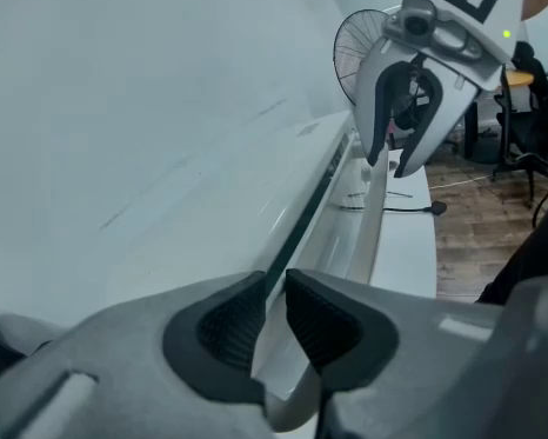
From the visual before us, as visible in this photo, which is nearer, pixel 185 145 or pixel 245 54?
pixel 185 145

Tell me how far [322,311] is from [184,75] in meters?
0.711

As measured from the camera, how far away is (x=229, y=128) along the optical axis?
2.000 ft

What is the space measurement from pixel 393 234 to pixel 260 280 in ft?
1.231

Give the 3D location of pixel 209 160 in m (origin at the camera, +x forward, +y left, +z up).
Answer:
(0.566, 0.222, 0.197)

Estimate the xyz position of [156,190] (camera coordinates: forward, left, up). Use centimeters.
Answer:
(45.2, 33.6, 7.3)

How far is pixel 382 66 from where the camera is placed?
9.6 cm

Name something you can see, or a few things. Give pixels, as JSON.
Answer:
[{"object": "smooth white handle", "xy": [369, 224]}]

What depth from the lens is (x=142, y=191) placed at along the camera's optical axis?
422mm

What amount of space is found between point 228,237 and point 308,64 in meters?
1.540

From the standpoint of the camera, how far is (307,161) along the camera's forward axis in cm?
18.6

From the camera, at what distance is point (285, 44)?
0.821m

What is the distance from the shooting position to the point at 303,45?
39.17 inches

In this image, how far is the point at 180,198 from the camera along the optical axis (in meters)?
0.507

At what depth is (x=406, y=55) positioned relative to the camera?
8.2cm

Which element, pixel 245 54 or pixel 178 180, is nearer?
pixel 178 180

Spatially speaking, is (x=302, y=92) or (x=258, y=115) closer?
(x=258, y=115)
